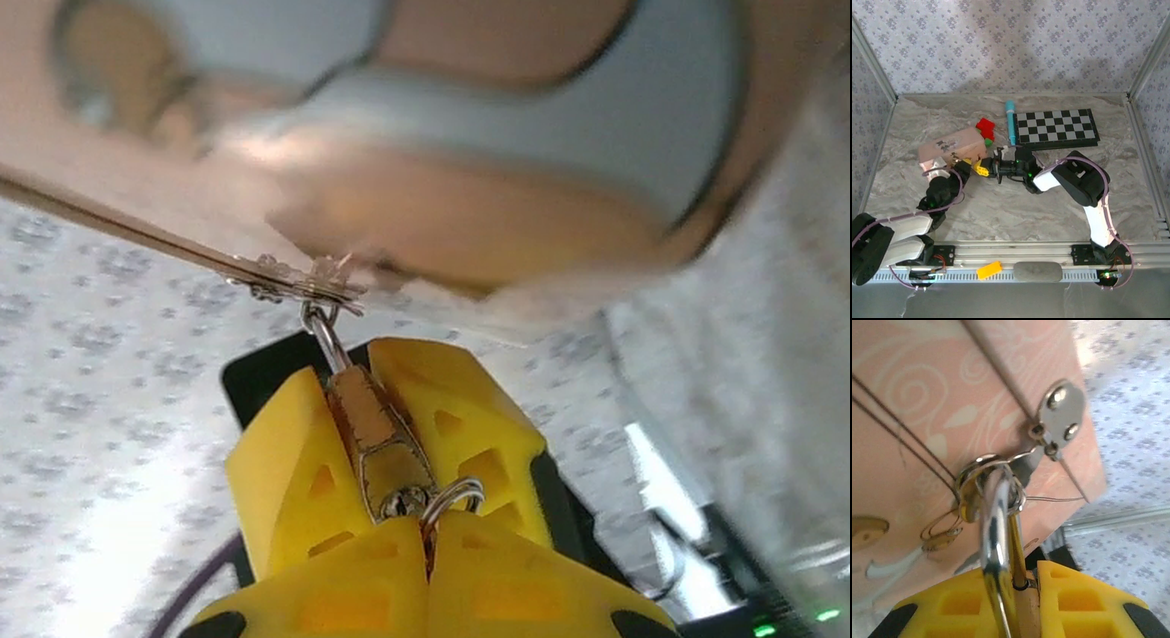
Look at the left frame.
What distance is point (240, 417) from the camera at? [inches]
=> 7.5
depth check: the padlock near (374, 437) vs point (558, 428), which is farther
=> point (558, 428)
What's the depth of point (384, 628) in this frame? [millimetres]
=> 61
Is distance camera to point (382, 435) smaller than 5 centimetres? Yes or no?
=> No
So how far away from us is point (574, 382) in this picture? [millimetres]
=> 613
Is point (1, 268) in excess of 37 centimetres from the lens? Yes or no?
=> Yes
